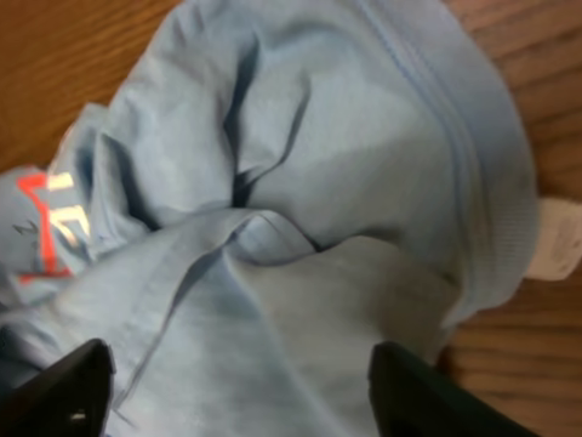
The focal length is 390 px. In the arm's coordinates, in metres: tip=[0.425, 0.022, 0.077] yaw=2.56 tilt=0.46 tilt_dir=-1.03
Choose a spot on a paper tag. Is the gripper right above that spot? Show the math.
Paper tag: at (571, 219)
Spot straight below the gripper: (290, 294)
Error right in the picture ≈ 0.083 m
Error up in the picture ≈ 0.026 m
Picture right, in the arm's axes = (cos(yaw), sin(yaw)) = (cos(2.56), sin(2.56)) = (-0.836, 0.549)
Picture up, in the arm's axes = (-sin(yaw), cos(yaw)) = (-0.549, -0.836)
Move = error right × picture right + error up × picture up = 0.083 × (-0.836, 0.549) + 0.026 × (-0.549, -0.836) = (-0.084, 0.024) m
New position = tip + move = (0.425, 0.022) + (-0.084, 0.024) = (0.341, 0.046) m
Length of the move = √((-0.084)² + 0.024²) = 0.087 m
Lined up (within 0.02 m)? 0.087 ≥ 0.02, so no
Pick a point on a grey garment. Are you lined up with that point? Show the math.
Grey garment: at (274, 216)
Spot straight below the gripper: (290, 294)
Error right in the picture ≈ -0.016 m
Error up in the picture ≈ 0.019 m
Picture right, in the arm's axes = (cos(yaw), sin(yaw)) = (cos(2.56), sin(2.56)) = (-0.836, 0.549)
Picture up, in the arm's axes = (-sin(yaw), cos(yaw)) = (-0.549, -0.836)
Move = error right × picture right + error up × picture up = -0.016 × (-0.836, 0.549) + 0.019 × (-0.549, -0.836) = (0.003, -0.025) m
New position = tip + move = (0.425, 0.022) + (0.003, -0.025) = (0.428, -0.003) m
Length of the move = √(0.003² + (-0.025)²) = 0.025 m
Lined up (within 0.02 m)? 0.025 ≥ 0.02, so no
